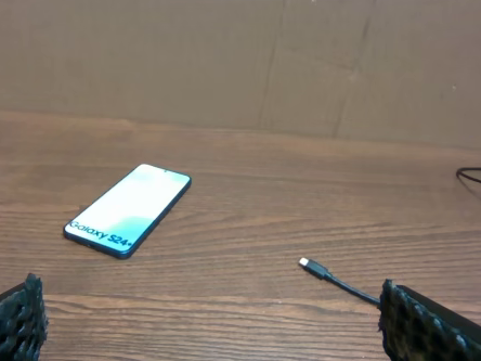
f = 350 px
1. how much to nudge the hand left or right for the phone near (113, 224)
Close to 10.1 centimeters left.
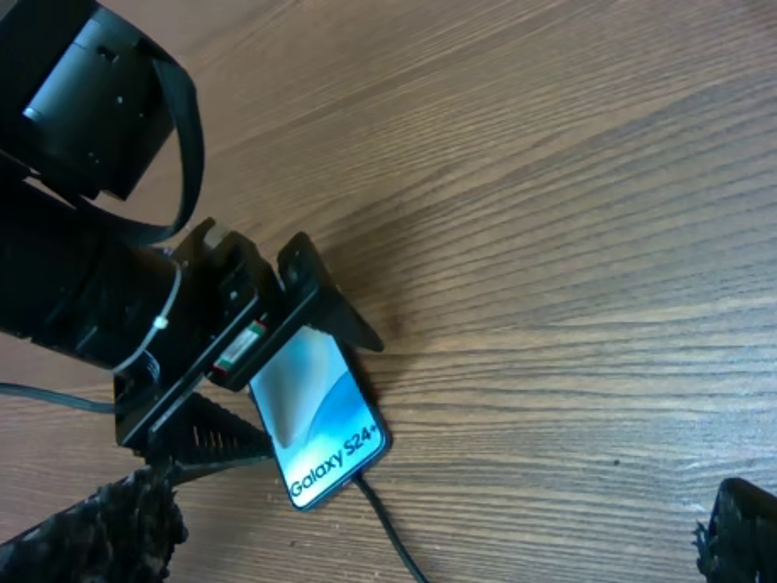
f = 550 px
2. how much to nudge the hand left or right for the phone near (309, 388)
Close to 9.0 centimeters left.
